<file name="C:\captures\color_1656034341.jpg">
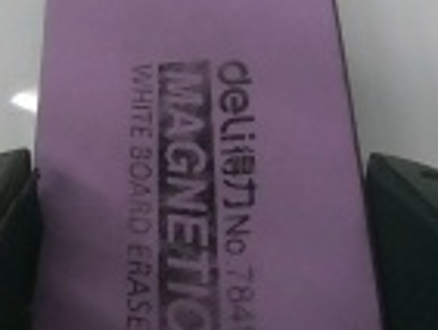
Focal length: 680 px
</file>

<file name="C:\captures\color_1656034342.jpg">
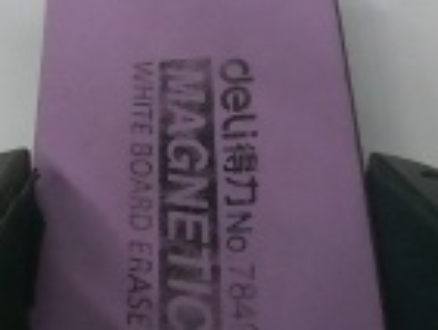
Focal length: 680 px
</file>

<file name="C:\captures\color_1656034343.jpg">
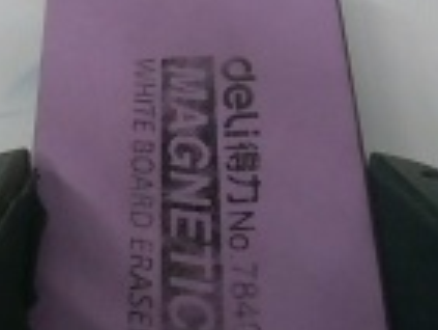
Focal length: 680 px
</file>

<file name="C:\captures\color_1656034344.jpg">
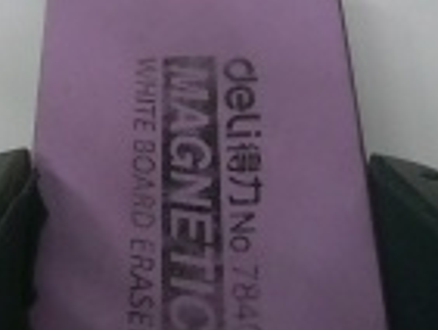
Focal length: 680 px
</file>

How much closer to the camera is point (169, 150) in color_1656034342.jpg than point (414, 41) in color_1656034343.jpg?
5.4 cm
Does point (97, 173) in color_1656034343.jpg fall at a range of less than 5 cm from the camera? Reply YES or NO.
NO
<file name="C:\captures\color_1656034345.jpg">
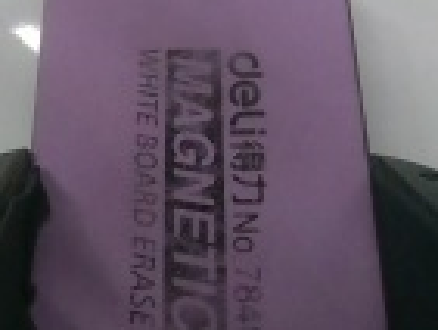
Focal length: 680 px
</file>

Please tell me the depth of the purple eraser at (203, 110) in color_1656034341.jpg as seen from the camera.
Approximately 9.4 cm
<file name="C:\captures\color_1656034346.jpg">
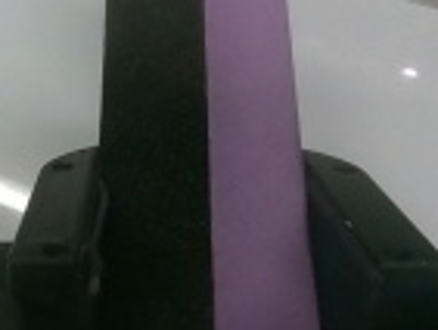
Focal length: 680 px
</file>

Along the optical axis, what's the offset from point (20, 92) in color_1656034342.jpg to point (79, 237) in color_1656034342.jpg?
Approximately -5.9 cm
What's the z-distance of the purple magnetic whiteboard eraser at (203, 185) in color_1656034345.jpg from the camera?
Approximately 8.7 cm
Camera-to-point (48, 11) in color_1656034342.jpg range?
Approximately 10.3 cm
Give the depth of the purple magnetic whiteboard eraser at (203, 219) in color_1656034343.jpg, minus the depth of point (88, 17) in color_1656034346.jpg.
-10.9 cm
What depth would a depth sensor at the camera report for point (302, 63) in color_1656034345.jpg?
Approximately 9.5 cm
